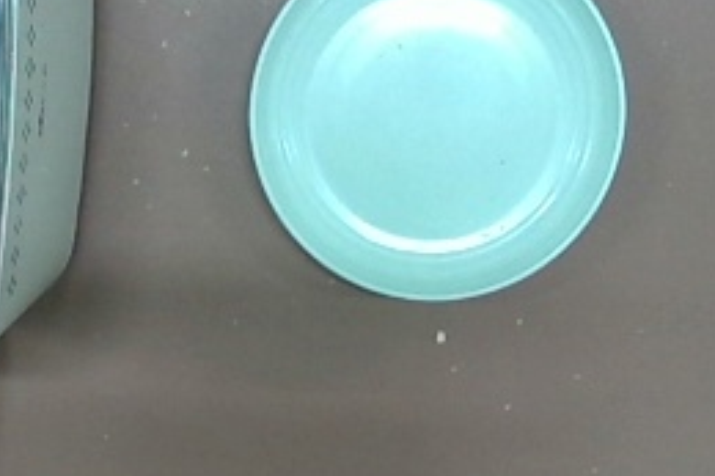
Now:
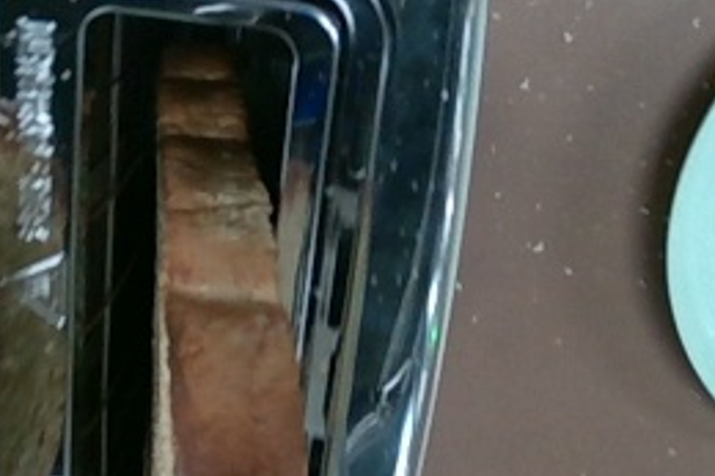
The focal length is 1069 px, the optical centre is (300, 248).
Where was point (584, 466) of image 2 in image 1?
[236, 314]
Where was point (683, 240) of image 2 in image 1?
[266, 135]
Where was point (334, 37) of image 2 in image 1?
out of view
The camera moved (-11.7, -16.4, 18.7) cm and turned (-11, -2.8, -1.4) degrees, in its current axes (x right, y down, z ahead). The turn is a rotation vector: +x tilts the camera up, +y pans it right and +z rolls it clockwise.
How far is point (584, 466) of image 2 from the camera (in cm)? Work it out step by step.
Match in image 1: (236, 314)
Lens distortion: small
With the camera's turn undone = (236, 314) rotated by (11, 2.8, 1.4) degrees = (289, 107)
Parallax in y = 107 - 466 = -359 px
Pixels from centre = 107 - 248 = -141 px
Depth = (focal length × move down - pixels from centre × move ahead) / parallax = (1069 × (-16.4) - (-141) × 18.7) / (-359) = (-17531.6 - (-2636.7)) / (-359) = -14894.9 / (-359) = 41.5 cm
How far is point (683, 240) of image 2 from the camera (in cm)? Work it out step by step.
Match in image 1: (266, 135)
Lens distortion: small
With the camera's turn undone = (266, 135) rotated by (11, 2.8, 1.4) degrees = (324, -80)
Parallax in x = 324 - 683 = -359 px
Pixels from centre = 324 - 300 = 24 px
Depth = (focal length × move right - pixels from centre × move ahead) / parallax = (1069 × (-11.7) - 24 × 18.7) / (-359) = (-12507.3 - 448.8) / (-359) = -12956.1 / (-359) = 36.1 cm
